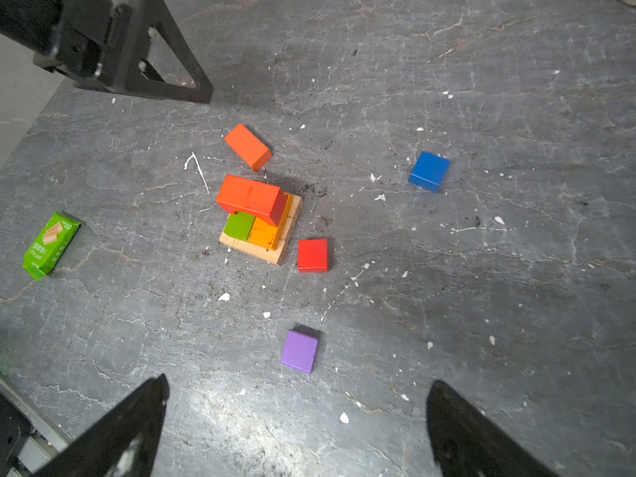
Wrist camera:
Given the green snack wrapper, is the red block at pixel [247, 196] left or right of it in the image?
right
Up or down in the image: which way must the purple cube at pixel [300, 346] move to reach the green snack wrapper?
up
Imagine someone sliding the purple cube at pixel [300, 346] over to the green snack wrapper. Right or left, in the image?
left
In the picture, would the purple cube at pixel [300, 346] be moved right or left to get to the blue cube at pixel [430, 167]?
right
Which direction in the image, down or up, should the blue cube at pixel [430, 167] be moved toward the purple cube at pixel [300, 346]?
down
